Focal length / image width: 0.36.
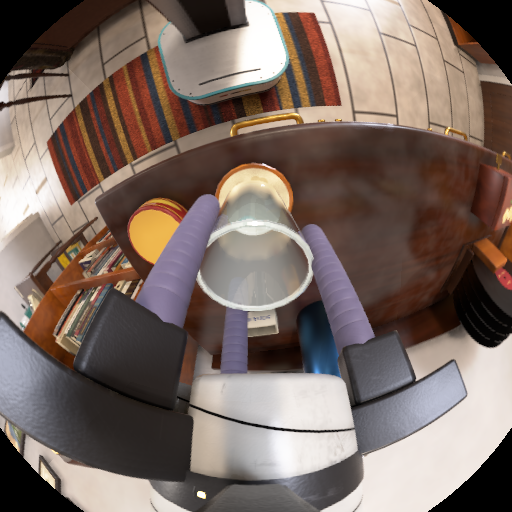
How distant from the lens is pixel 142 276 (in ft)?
0.92

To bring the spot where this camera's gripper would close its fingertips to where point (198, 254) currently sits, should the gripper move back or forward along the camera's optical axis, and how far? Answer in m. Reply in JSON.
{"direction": "back", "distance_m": 0.070}

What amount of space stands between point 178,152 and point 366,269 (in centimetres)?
105.9

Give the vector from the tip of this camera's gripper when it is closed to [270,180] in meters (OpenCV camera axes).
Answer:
(0.018, -0.069, 0.047)

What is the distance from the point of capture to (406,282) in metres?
0.31

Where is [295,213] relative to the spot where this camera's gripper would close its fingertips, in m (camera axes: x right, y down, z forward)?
(0.050, -0.040, 0.077)

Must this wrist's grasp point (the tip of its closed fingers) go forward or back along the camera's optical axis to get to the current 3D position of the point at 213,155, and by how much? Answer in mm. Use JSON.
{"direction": "forward", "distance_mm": 33}

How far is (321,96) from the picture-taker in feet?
2.24

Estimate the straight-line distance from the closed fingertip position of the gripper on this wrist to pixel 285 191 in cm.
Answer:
8.8

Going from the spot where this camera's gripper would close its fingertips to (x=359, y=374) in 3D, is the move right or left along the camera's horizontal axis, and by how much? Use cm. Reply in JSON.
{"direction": "right", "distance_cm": 3.7}

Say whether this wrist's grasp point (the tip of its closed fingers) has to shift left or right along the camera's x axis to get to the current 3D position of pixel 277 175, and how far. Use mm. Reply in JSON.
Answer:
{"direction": "right", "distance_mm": 25}

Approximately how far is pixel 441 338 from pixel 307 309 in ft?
1.56

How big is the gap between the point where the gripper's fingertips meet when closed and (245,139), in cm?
11.0

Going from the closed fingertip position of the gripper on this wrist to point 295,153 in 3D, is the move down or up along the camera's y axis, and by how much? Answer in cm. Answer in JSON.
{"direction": "up", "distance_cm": 9.7}

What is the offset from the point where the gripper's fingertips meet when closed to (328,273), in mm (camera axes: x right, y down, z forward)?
(39, 20, -52)

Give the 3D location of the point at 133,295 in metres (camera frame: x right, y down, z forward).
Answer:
(-0.312, 0.100, 0.394)

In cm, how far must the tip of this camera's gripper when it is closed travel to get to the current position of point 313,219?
11.5

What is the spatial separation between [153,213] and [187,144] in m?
0.92

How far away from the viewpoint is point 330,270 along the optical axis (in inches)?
3.46

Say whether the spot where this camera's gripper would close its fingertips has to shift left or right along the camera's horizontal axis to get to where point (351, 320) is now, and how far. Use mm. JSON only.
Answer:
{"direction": "right", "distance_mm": 40}
